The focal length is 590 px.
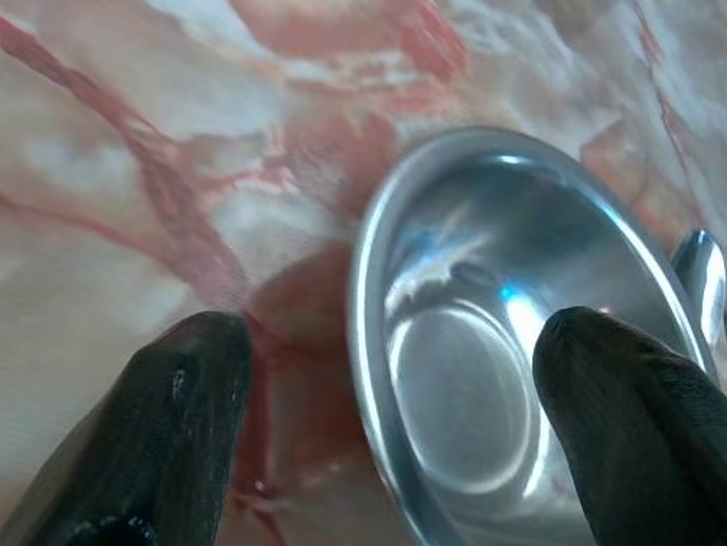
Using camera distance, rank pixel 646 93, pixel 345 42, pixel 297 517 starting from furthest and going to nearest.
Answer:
pixel 646 93 > pixel 345 42 > pixel 297 517

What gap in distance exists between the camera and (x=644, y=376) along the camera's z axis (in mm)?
74

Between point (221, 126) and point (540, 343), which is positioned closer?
point (540, 343)

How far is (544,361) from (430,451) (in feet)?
0.210

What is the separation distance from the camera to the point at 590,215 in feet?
0.544

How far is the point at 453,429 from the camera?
162 mm

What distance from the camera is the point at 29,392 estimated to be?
0.360ft

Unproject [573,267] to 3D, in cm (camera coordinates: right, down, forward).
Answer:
(6.2, -0.1, 17.5)

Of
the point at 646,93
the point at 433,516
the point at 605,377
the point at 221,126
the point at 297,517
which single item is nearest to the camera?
the point at 605,377

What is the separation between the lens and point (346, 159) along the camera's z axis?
182 millimetres

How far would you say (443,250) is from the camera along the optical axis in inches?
6.51

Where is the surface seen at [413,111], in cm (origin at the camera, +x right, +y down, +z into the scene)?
(1.8, -5.7, 21.2)

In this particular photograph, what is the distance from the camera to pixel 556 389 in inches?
3.79

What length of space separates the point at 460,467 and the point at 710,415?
100mm

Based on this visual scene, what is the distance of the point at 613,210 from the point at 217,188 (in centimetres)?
10.9

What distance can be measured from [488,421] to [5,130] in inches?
5.66

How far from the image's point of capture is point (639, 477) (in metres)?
0.070

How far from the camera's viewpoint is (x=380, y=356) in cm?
10.8

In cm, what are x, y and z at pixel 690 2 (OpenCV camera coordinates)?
(25.5, -21.1, 46.6)

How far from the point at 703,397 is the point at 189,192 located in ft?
0.394

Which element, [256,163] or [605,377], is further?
[256,163]

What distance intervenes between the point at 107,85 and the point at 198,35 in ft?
0.119

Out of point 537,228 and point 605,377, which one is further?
point 537,228
